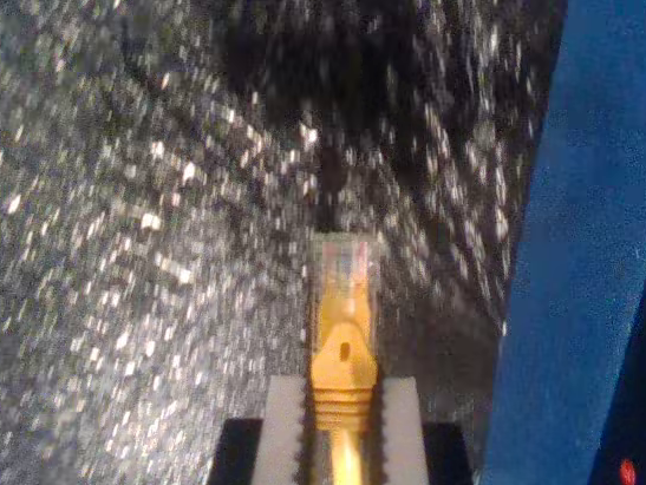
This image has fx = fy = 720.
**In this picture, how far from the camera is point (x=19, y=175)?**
17.2 cm

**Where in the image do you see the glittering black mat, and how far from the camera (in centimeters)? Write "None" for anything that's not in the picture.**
(x=117, y=264), 18.9 cm

